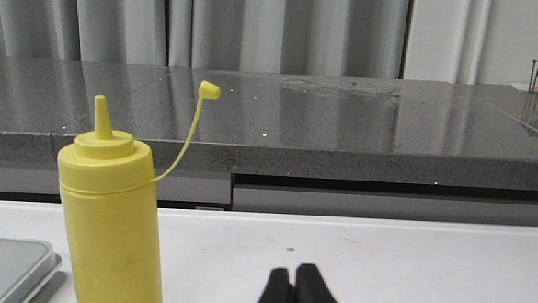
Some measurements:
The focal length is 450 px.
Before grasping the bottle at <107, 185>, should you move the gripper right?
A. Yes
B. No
B.
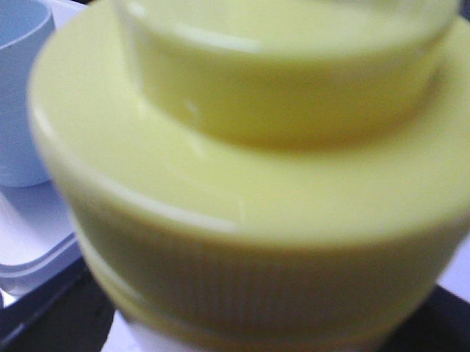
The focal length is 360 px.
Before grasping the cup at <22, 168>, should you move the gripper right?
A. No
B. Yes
A.
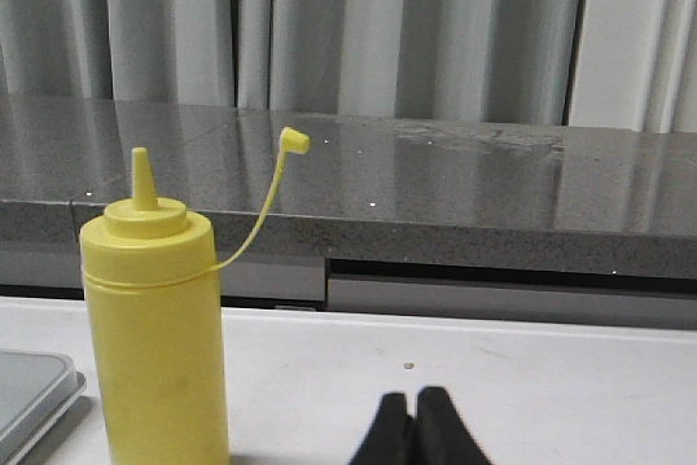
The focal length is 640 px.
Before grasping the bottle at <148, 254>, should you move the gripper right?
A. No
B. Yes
A.
